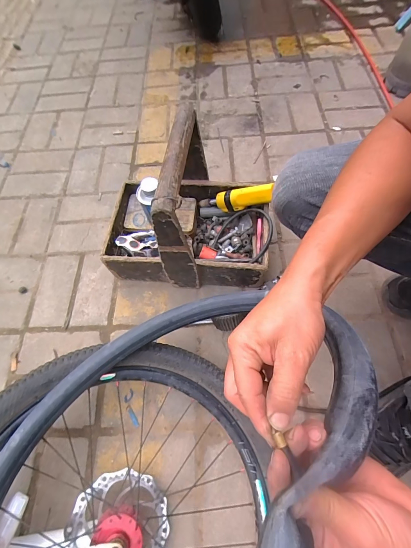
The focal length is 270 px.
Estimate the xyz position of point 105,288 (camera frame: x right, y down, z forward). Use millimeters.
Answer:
(-239, 34, 639)

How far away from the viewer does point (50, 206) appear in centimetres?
75.9

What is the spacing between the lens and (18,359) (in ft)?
1.891

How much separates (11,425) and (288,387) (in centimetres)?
43.7

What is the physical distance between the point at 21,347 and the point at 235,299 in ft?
1.601

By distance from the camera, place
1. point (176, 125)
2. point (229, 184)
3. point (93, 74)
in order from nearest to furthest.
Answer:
1. point (176, 125)
2. point (229, 184)
3. point (93, 74)

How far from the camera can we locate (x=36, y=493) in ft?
1.563

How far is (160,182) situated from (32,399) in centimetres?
39.3

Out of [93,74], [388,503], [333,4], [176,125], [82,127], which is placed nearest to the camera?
[388,503]

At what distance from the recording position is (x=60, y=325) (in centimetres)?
60.6

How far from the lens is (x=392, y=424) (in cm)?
41.0

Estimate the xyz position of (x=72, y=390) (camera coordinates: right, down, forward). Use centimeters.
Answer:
(-20.5, 18.0, 41.3)

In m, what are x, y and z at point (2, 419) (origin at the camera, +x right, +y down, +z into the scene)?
(-0.303, 0.216, 0.400)

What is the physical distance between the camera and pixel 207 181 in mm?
626

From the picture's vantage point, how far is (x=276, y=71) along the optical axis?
937 millimetres

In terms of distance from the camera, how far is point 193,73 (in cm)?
95.4

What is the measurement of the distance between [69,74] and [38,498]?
130.8 centimetres

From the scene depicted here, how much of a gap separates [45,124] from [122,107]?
0.262m

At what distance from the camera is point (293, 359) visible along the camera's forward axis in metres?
0.200

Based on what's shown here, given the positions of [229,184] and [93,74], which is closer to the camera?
[229,184]

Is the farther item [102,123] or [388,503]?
[102,123]

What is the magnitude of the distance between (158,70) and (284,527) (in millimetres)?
1269

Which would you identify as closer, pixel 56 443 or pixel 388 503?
pixel 388 503
